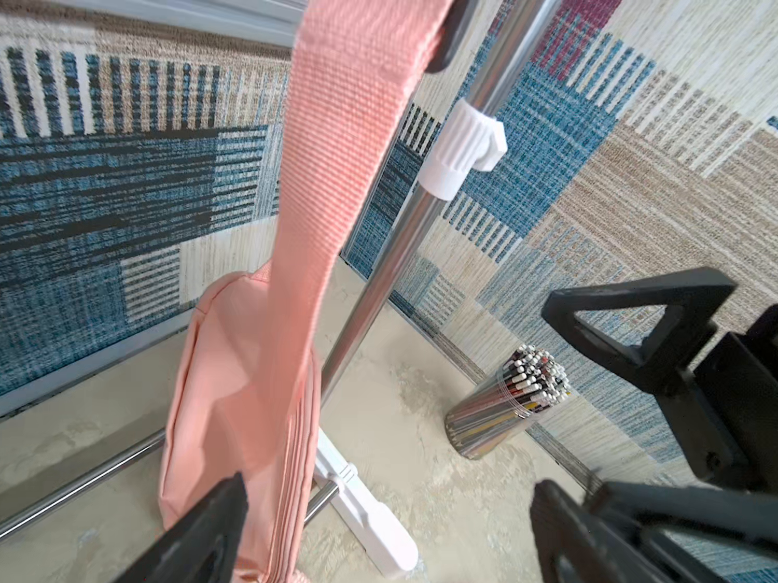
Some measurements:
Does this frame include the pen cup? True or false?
true

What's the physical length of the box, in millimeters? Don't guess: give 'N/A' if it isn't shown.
N/A

